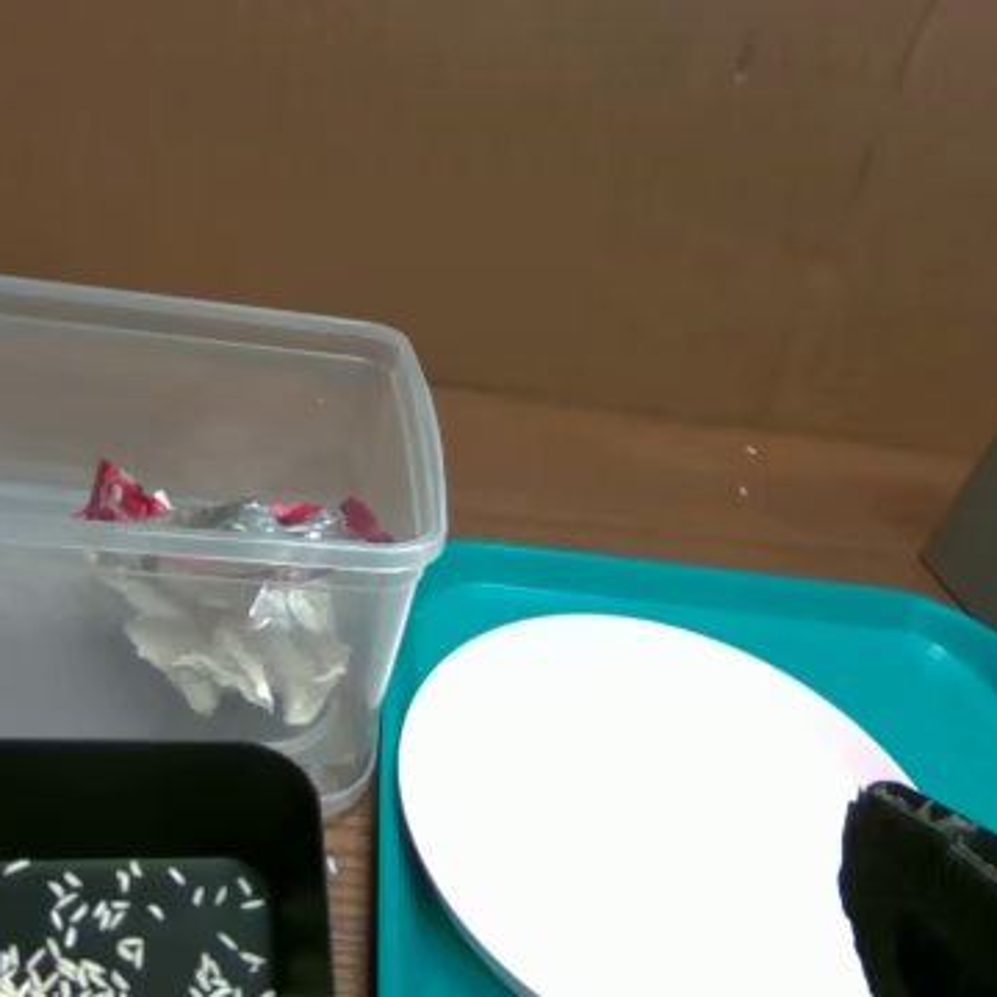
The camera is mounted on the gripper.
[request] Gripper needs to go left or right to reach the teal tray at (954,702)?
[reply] right
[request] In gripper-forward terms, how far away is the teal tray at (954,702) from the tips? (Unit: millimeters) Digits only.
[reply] 254
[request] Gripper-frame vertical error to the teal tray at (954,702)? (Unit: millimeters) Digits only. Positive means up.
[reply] -188
